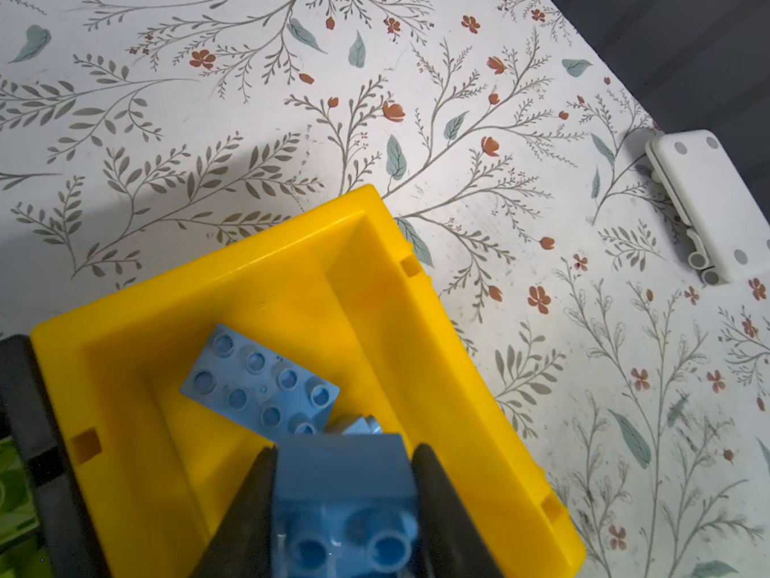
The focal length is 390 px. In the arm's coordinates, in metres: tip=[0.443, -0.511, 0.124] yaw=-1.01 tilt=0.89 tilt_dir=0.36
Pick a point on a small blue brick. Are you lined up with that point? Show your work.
Small blue brick: at (256, 387)
Spot straight below the gripper: (341, 466)
Gap right in the image ≈ -0.019 m
Gap up in the image ≈ 0.023 m
Image right, in the arm's axes = (cos(yaw), sin(yaw)) = (cos(-1.01), sin(-1.01)) = (0.532, -0.847)
Image up, in the arm's axes = (-sin(yaw), cos(yaw)) = (0.847, 0.532)
Move = gap right × image right + gap up × image up = -0.019 × (0.532, -0.847) + 0.023 × (0.847, 0.532) = (0.009, 0.028) m
Goal = tip + move = (0.443, -0.511) + (0.009, 0.028) = (0.452, -0.483) m
Distance to move = √(0.009² + 0.028²) = 0.029 m
Lined up (within 0.02 m)? 0.029 ≥ 0.02, so no
